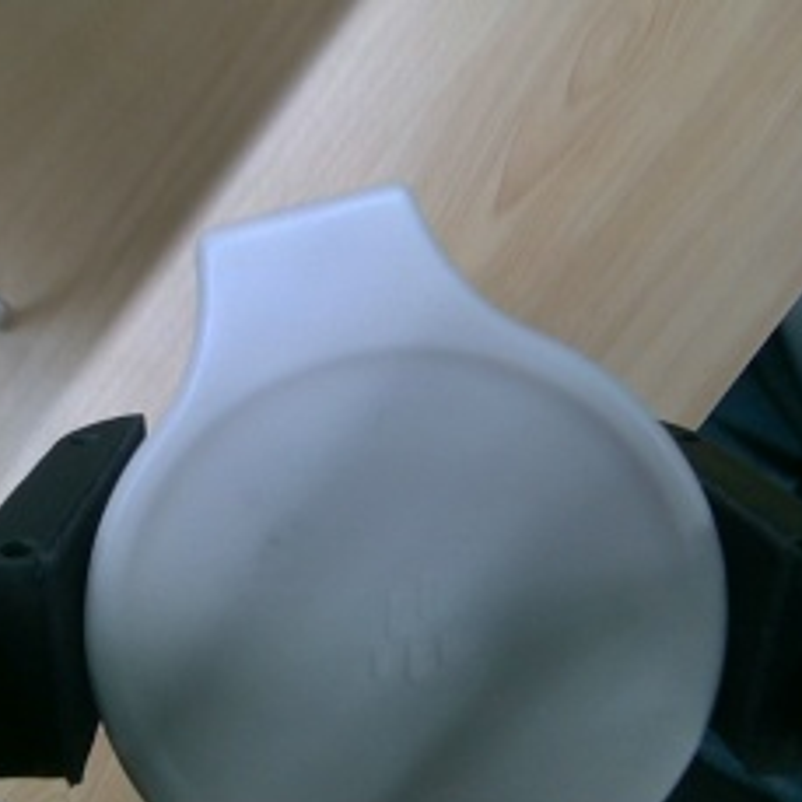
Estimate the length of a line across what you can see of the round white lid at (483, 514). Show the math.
True span ≈ 5.9 cm
Endpoints: (106, 514), (705, 514)
Apparent span = 705 − 106 = 599 px
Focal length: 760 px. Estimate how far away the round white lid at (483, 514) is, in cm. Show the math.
Distance = focal length × true span / apparent span = 760 × 5.9 / 599 = 7.5 cm
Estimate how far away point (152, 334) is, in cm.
34.7
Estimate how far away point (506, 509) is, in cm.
7.5
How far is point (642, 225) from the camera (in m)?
0.349
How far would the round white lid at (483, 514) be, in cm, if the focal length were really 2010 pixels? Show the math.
Distance = focal length × true span / apparent span = 2010 × 5.9 / 599 = 19.8 cm
